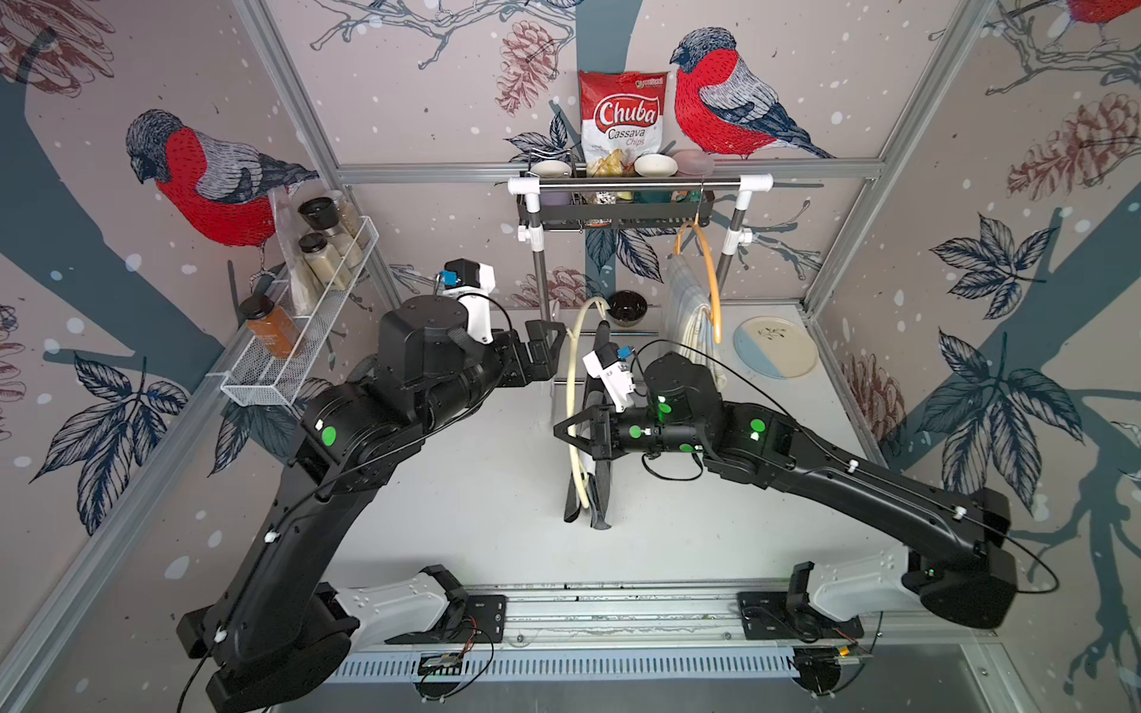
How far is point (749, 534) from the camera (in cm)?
84.2
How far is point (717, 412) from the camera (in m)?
0.488
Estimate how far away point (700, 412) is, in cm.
46.4
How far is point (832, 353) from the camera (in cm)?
118.5
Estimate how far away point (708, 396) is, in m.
0.461
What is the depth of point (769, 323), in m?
1.187
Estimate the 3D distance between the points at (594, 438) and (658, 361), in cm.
13.7
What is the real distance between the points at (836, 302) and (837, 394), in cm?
27.3
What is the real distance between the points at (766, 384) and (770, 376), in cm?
2.1
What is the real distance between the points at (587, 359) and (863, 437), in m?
0.823
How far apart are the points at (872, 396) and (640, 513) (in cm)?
63.4
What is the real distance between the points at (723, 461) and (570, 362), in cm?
25.6
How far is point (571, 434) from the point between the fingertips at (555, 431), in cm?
2.4
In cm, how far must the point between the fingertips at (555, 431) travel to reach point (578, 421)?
4.7
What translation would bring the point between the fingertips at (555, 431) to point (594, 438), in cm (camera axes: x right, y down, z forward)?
5.2, 0.0, -4.8
